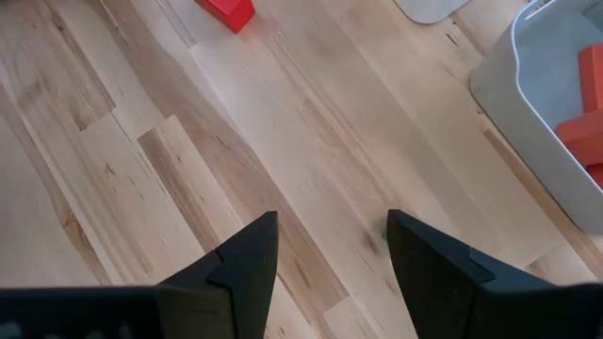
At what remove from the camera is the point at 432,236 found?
0.08m

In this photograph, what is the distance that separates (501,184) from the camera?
0.27 m

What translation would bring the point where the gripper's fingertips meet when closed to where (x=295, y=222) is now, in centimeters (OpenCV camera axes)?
(-2.0, 2.8, 16.5)

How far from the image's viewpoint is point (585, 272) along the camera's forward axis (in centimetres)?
25.5

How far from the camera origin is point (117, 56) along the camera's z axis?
0.30 m

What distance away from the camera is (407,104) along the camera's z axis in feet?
0.92

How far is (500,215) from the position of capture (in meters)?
0.27

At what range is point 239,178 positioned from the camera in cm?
28.2

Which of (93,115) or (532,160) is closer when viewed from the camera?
(532,160)

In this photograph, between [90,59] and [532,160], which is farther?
[90,59]

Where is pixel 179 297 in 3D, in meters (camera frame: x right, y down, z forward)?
(-0.017, 0.017, 0.041)

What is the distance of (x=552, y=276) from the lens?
0.26 metres

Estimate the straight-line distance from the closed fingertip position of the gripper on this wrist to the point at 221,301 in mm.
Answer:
60

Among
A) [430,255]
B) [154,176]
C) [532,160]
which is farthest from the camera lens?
[154,176]

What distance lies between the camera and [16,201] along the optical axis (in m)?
0.29

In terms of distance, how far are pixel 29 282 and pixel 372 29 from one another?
1.320ft

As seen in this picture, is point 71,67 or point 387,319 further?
point 71,67

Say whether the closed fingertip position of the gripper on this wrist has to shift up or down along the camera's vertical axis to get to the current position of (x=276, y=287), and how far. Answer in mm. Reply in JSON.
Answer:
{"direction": "down", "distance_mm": 85}

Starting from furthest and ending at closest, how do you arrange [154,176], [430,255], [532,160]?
[154,176]
[532,160]
[430,255]

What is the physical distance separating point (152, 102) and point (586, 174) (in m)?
0.36

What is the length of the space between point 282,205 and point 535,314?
0.784 ft

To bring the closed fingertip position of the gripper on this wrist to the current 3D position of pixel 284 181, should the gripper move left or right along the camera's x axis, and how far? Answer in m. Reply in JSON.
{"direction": "left", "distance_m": 0.031}

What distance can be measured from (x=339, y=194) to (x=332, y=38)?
149 millimetres

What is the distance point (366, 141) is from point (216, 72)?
0.16 m

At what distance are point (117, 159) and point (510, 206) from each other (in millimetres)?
364

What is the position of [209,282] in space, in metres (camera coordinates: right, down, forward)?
(-0.019, 0.022, 0.060)

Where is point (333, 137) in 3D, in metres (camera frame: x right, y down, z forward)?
(0.025, -0.031, 0.281)
